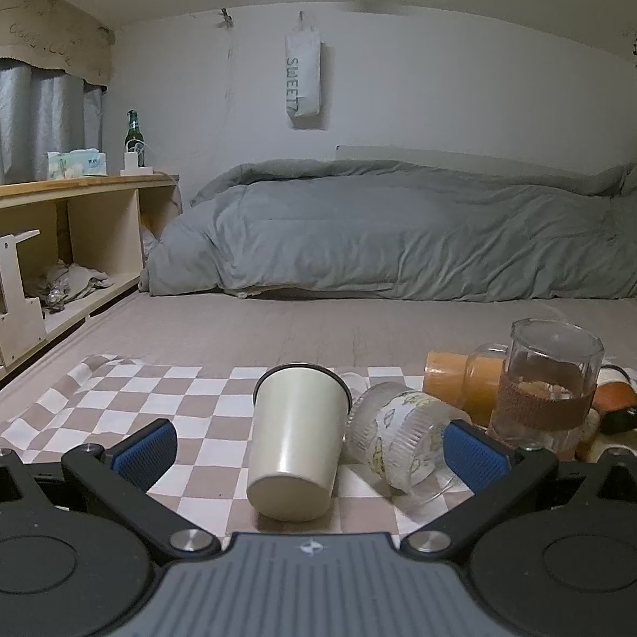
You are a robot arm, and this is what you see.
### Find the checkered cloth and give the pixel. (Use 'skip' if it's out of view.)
<132, 394>

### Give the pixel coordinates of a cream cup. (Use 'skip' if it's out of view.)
<294, 442>

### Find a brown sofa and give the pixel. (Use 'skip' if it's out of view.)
skip

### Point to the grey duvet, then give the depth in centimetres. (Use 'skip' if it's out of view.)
<419, 226>, 102.3 cm

